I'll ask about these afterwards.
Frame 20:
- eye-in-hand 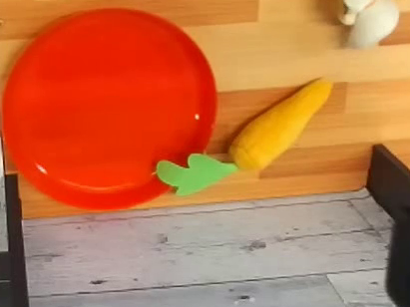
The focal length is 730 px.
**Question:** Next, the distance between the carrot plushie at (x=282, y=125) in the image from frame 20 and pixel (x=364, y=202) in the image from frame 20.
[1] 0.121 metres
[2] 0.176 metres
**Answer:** 1

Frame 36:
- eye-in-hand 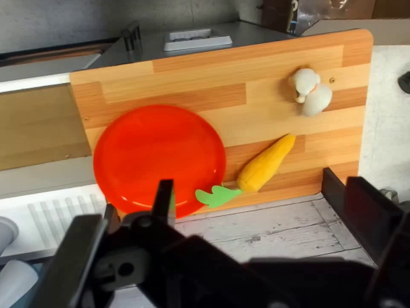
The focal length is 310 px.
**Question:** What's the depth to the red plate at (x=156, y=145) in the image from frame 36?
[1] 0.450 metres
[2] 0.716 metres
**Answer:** 1

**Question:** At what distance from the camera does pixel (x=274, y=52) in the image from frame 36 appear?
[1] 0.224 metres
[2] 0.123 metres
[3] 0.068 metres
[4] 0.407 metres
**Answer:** 4

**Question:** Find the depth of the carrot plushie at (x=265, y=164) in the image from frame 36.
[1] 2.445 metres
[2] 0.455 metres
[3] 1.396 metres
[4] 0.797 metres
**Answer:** 2

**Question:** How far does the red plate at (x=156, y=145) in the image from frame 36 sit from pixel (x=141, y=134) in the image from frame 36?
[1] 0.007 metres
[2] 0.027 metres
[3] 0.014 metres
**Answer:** 2

